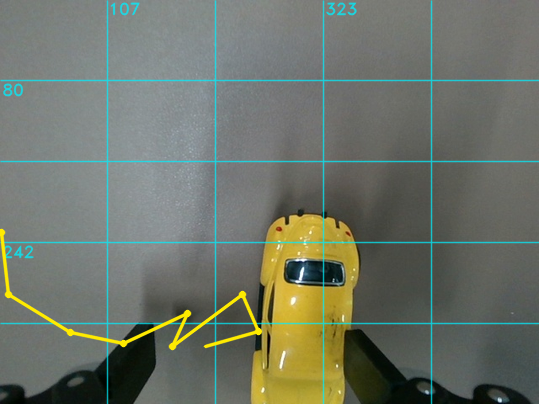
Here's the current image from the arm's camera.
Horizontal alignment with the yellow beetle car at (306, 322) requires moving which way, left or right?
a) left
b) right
b)
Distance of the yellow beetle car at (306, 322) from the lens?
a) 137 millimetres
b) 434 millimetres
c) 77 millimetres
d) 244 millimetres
a)
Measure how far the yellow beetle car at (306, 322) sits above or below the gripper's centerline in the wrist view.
15 millimetres up.
